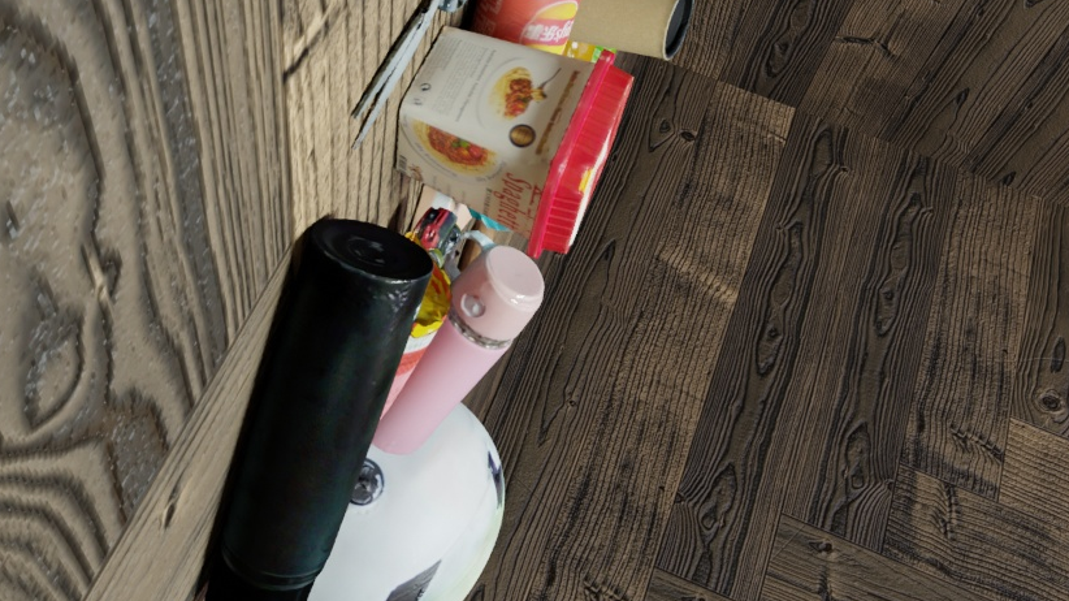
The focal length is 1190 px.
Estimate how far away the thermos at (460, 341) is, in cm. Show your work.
Edges: (526, 255), (380, 450)
Actual size across the line of sight ≈ 18.9 cm
Apparent size = √((526 - 380)² + (450 - 255)²) = 244 px
Depth = focal length × actual size / apparent size = 1190 × 18.9 / 244 = 92.2 cm
